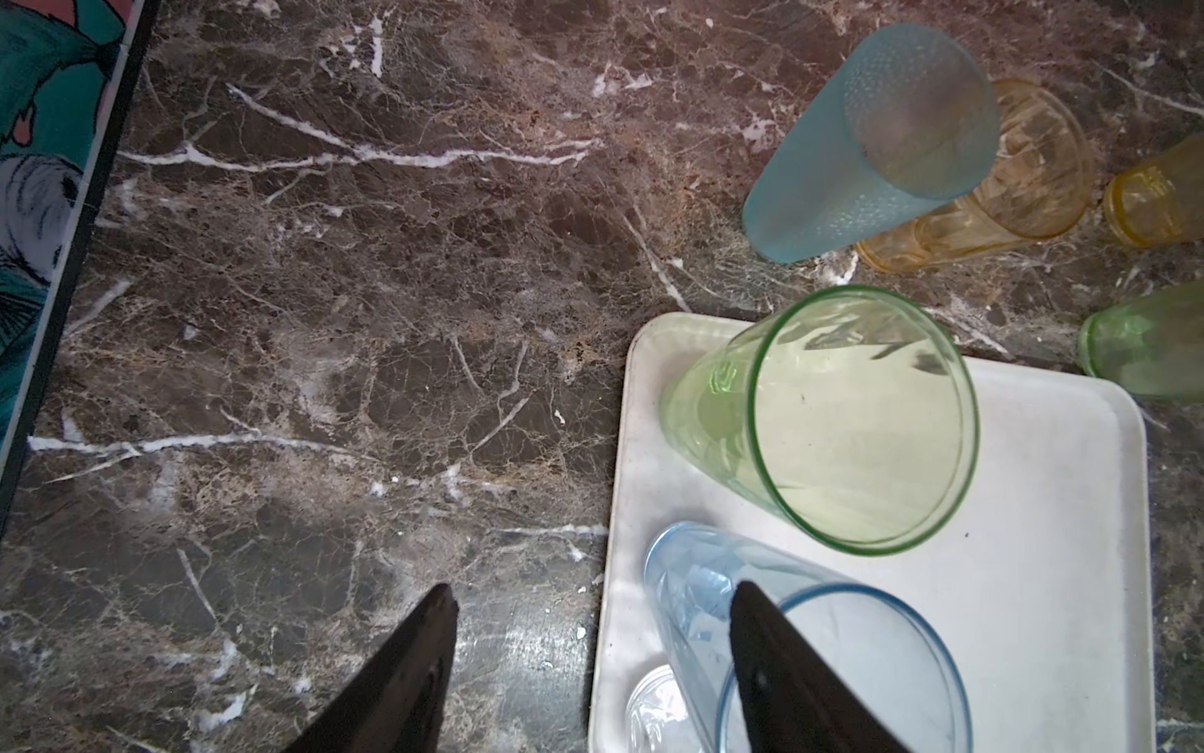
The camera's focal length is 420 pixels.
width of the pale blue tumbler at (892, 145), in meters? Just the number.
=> 0.071
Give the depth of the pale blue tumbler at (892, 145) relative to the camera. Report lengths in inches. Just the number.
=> 7.3
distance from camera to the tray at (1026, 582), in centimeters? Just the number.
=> 29.4
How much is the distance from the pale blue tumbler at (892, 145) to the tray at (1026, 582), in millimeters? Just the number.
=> 307
